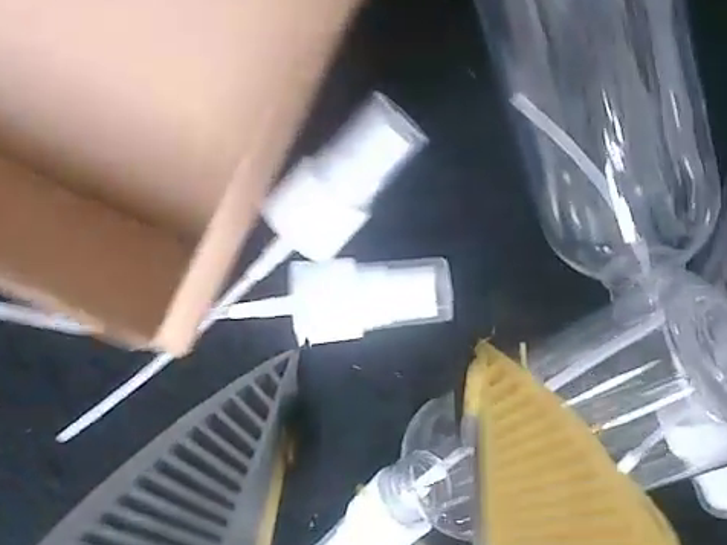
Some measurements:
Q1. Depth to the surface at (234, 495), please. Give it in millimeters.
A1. 96

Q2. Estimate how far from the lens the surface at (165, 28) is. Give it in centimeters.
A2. 18.7

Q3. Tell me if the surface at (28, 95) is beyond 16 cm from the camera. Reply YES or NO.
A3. YES

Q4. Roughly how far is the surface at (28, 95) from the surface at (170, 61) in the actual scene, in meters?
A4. 0.043

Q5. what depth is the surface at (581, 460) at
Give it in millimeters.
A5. 102

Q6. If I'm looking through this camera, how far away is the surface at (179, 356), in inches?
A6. 8.7

